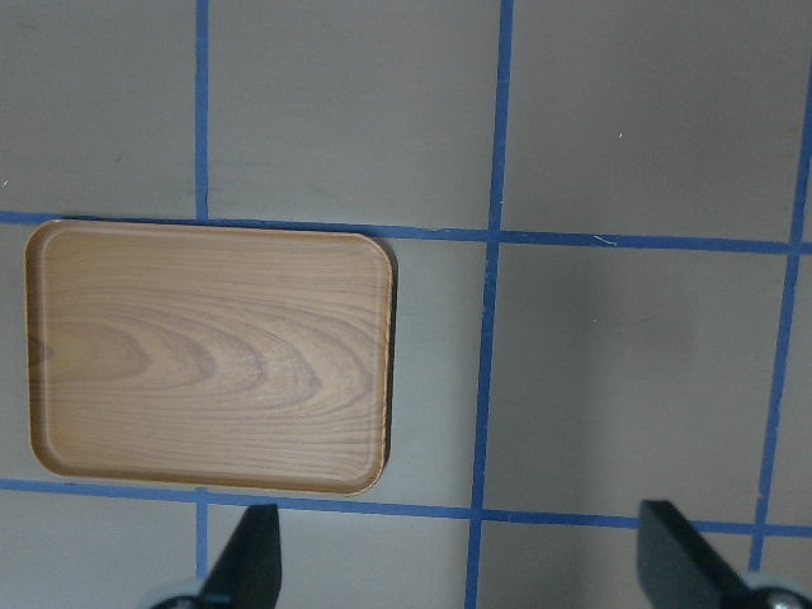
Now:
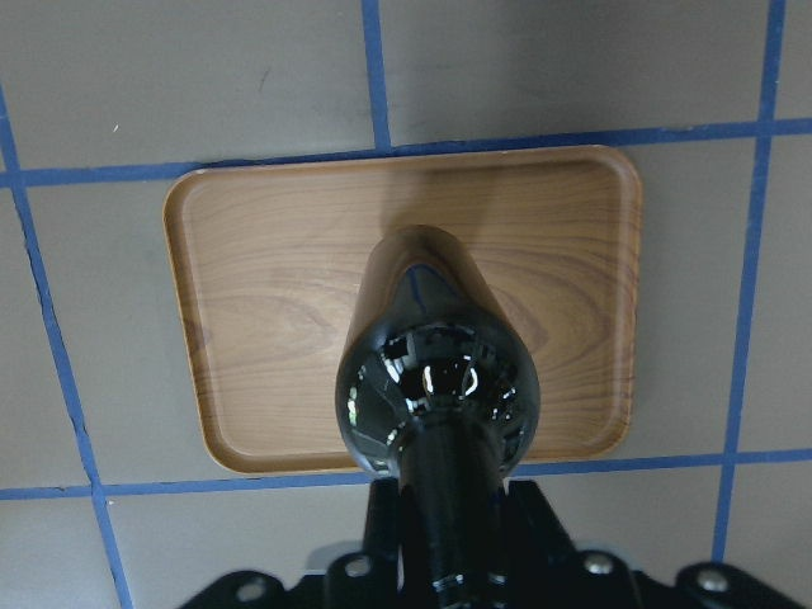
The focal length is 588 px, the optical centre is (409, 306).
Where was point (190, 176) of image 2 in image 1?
[50, 224]
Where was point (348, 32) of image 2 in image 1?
[182, 133]
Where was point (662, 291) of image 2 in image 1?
[416, 357]
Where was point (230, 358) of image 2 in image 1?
[63, 373]
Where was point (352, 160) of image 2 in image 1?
[176, 225]
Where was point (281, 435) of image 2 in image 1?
[96, 446]
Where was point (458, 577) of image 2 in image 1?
moved
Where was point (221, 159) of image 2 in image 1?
[78, 214]
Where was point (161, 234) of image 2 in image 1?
[25, 265]
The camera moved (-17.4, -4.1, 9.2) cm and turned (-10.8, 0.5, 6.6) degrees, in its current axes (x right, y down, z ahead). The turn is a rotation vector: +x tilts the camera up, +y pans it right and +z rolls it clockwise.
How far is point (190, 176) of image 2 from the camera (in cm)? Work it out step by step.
In image 1: (50, 224)
Lens distortion: small
Without the rotation = (50, 224) rotated by (10.8, -0.5, -6.6) degrees = (15, 151)
Disparity in x = 15 - 190 = -175 px
Pixels from centre = 15 - 409 = -394 px
Depth = (focal length * move right - pixels from centre * move ahead) / disparity = (588 * (-17.4) - (-394) * 9.2) / (-175) = (-10231.2 - (-3624.8)) / (-175) = -6606.4 / (-175) = 37.8 cm
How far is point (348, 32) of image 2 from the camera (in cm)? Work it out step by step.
In image 1: (182, 133)
Lens distortion: small
Without the rotation = (182, 133) rotated by (10.8, -0.5, -6.6) degrees = (133, 34)
Disparity in x = 133 - 348 = -215 px
Pixels from centre = 133 - 409 = -276 px
Depth = (focal length * move right - pixels from centre * move ahead) / disparity = (588 * (-17.4) - (-276) * 9.2) / (-215) = (-10231.2 - (-2539.2)) / (-215) = -7692 / (-215) = 35.8 cm
